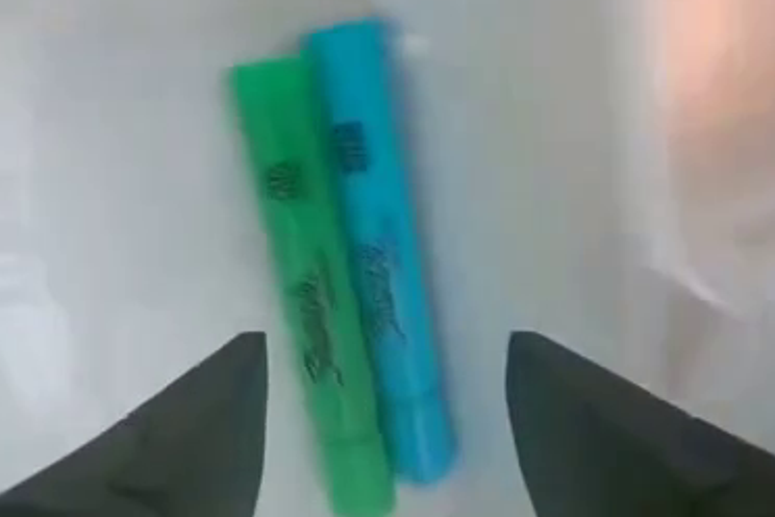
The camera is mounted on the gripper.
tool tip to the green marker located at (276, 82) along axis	2in
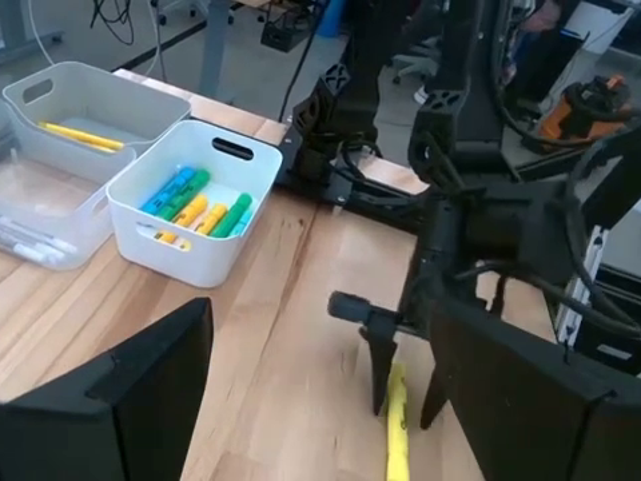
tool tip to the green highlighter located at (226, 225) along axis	15in
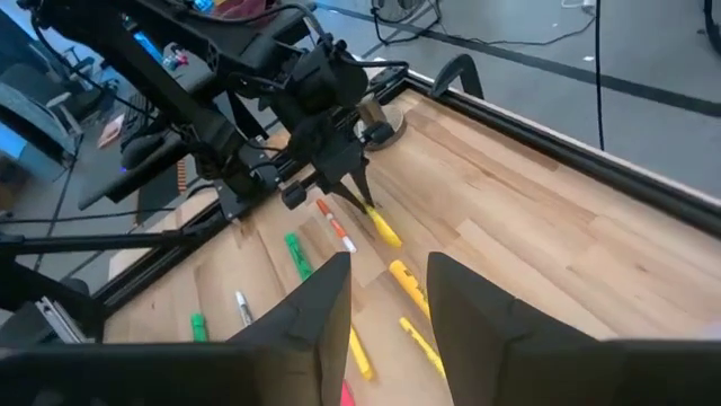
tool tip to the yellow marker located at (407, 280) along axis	11in
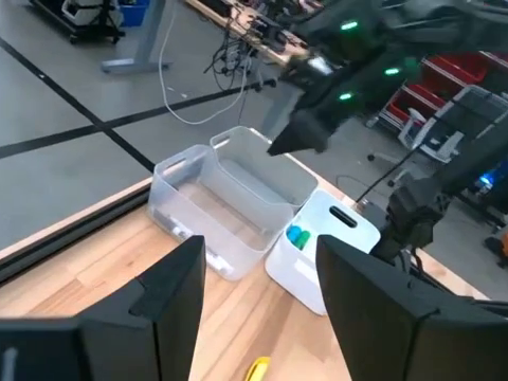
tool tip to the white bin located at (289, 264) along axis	13in
